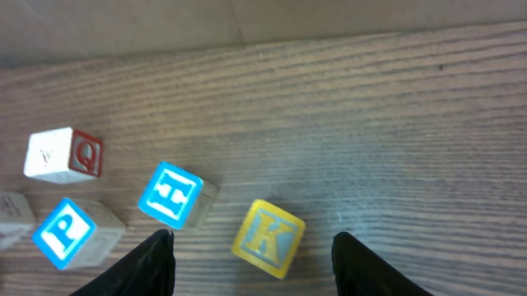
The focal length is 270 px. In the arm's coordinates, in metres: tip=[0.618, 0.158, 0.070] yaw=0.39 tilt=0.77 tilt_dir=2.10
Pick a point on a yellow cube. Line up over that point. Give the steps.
Yellow cube: pixel (272, 229)
Spot straight below the gripper: (272, 242)
Offset right in the image ≈ 0.000 m
Offset up in the image ≈ 0.007 m
Image right, in the arm's axes = (cos(yaw), sin(yaw)) = (cos(0.39), sin(0.39)) = (0.925, 0.380)
Image up, in the arm's axes = (-sin(yaw), cos(yaw)) = (-0.380, 0.925)
Move = offset right × image right + offset up × image up = 0.000 × (0.925, 0.380) + 0.007 × (-0.380, 0.925) = (-0.003, 0.006) m
Goal = tip + move = (0.618, 0.158) + (-0.003, 0.006) = (0.615, 0.164) m
Distance to move = √((-0.003)² + 0.006²) = 0.007 m
Lined up to begin with (within 0.02 m)? 0.007 < 0.02, so yes
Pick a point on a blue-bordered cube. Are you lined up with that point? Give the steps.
Blue-bordered cube: pixel (178, 197)
Spot straight below the gripper: (272, 242)
Offset right in the image ≈ -0.053 m
Offset up in the image ≈ 0.023 m
Image right, in the arm's axes = (cos(yaw), sin(yaw)) = (cos(0.39), sin(0.39)) = (0.925, 0.380)
Image up, in the arm's axes = (-sin(yaw), cos(yaw)) = (-0.380, 0.925)
Move = offset right × image right + offset up × image up = -0.053 × (0.925, 0.380) + 0.023 × (-0.380, 0.925) = (-0.058, 0.001) m
Goal = tip + move = (0.618, 0.158) + (-0.058, 0.001) = (0.560, 0.159) m
Distance to move = √((-0.058)² + 0.001²) = 0.058 m
Lined up (within 0.02 m)? 0.058 ≥ 0.02, so no
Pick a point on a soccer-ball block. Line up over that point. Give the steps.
Soccer-ball block: pixel (64, 150)
Spot straight below the gripper: (272, 242)
Offset right in the image ≈ -0.136 m
Offset up in the image ≈ 0.054 m
Image right, in the arm's axes = (cos(yaw), sin(yaw)) = (cos(0.39), sin(0.39)) = (0.925, 0.380)
Image up, in the arm's axes = (-sin(yaw), cos(yaw)) = (-0.380, 0.925)
Move = offset right × image right + offset up × image up = -0.136 × (0.925, 0.380) + 0.054 × (-0.380, 0.925) = (-0.146, -0.002) m
Goal = tip + move = (0.618, 0.158) + (-0.146, -0.002) = (0.472, 0.156) m
Distance to move = √((-0.146)² + (-0.002)²) = 0.146 m
Lined up to begin with (within 0.02 m)? 0.146 ≥ 0.02, so no
